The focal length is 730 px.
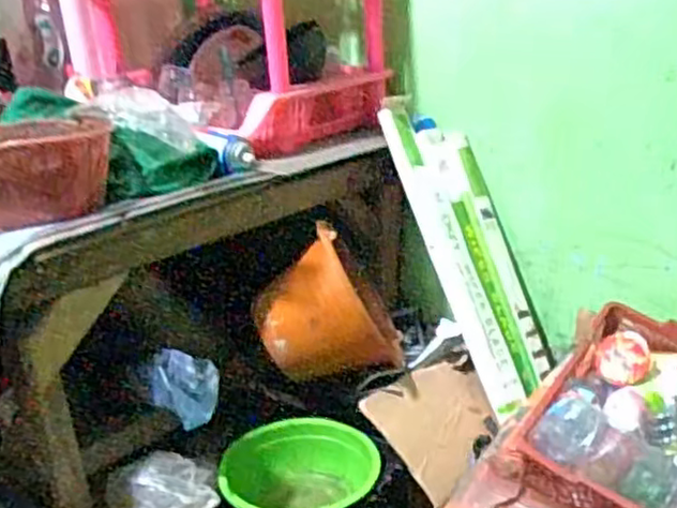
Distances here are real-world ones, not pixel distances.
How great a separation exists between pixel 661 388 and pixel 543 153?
408 mm

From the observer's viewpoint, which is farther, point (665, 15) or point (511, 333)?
point (511, 333)

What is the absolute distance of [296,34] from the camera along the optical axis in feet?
3.558

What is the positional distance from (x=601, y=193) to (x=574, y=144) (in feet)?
0.277

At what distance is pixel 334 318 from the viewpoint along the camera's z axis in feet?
3.405

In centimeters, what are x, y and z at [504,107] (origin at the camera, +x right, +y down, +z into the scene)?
(26.0, -22.6, 114.3)

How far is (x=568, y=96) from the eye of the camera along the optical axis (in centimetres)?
107.9

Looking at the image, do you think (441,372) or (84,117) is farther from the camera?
(441,372)

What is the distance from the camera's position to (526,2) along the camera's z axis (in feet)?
3.550

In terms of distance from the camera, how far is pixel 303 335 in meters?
1.042

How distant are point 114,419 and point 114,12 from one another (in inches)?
26.99

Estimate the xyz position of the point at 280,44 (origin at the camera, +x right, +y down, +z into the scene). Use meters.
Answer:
(-0.079, -0.291, 1.060)

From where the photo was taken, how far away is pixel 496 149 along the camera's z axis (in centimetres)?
116.4

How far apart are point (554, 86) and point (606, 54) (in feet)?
0.294

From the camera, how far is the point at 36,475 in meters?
0.874

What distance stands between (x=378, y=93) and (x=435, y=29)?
13.2cm

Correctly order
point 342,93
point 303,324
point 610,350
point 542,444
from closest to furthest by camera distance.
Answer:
point 542,444, point 610,350, point 303,324, point 342,93

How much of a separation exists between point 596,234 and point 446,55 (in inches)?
14.50

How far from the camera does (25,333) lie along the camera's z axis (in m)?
0.827

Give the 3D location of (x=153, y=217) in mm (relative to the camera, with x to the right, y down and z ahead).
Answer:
(-227, -43, 929)

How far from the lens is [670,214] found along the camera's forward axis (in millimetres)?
1010

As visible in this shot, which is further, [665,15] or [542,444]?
[665,15]

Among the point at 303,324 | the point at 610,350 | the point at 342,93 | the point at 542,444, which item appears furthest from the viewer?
the point at 342,93
